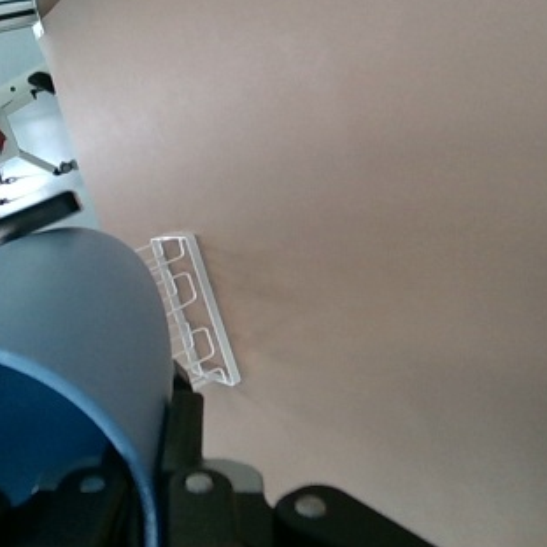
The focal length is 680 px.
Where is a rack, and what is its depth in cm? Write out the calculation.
Pixel: (200, 346)
Endpoints: (163, 235), (214, 381)
Size in pixels = sqrt((214 - 163)^2 + (381 - 235)^2) = 155 px
Physical size ≈ 24.1 cm
Distance = focal length * physical size / size in pixels = 680 * 24.1 / 155 = 105.7 cm
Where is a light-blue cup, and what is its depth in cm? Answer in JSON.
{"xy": [25, 363], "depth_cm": 11.6}
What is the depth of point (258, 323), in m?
0.889
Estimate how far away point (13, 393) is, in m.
0.189
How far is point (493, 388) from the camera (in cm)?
56.9
